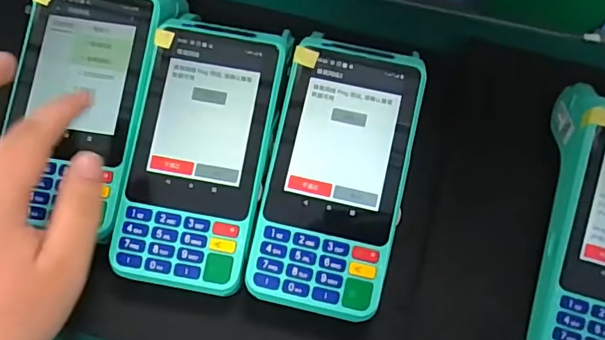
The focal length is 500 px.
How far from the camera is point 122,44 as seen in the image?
0.940 ft

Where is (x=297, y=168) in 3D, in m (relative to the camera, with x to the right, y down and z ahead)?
(-0.003, -0.001, 0.271)

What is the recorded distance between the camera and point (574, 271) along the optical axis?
26.2cm

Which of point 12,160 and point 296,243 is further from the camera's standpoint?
point 296,243

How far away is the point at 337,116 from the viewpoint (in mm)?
275

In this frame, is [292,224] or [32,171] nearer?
[32,171]

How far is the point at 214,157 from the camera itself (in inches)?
10.79

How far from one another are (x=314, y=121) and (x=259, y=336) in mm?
124

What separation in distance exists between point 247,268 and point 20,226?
10.8 centimetres

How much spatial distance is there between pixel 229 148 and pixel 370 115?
0.262 ft

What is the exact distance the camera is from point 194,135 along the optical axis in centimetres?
27.6

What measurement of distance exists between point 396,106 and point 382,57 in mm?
30

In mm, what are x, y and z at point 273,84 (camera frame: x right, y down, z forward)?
(-16, -48, 277)

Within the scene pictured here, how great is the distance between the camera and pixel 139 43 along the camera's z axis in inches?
11.25

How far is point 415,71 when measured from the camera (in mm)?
275

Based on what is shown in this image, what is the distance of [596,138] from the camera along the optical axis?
27.0cm

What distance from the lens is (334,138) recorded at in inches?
10.77

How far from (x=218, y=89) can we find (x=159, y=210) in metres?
0.075

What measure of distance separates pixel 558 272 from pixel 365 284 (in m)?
0.103

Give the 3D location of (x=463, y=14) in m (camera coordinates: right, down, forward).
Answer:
(0.129, -0.124, 0.398)

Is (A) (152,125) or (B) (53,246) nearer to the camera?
(B) (53,246)
